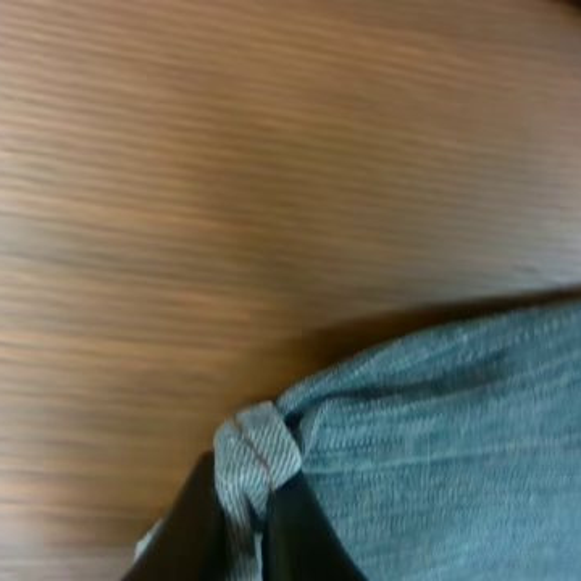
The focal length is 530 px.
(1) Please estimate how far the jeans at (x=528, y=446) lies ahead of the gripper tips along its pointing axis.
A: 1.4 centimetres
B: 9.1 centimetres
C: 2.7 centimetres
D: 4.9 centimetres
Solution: A: 1.4 centimetres
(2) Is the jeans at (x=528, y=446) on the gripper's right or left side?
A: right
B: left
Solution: A: right
